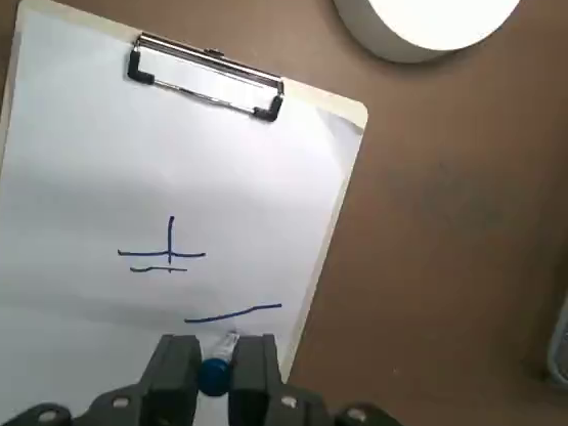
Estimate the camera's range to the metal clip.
From the viewpoint of this photo, the metal clip is 242 mm away.
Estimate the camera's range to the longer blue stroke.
From the viewpoint of this photo, the longer blue stroke is 283 mm away.
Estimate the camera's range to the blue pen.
From the viewpoint of this photo, the blue pen is 132 mm away.
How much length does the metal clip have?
Judging from the image, the metal clip is about 95 mm long.
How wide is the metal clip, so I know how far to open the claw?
The metal clip has a width of 31 mm.
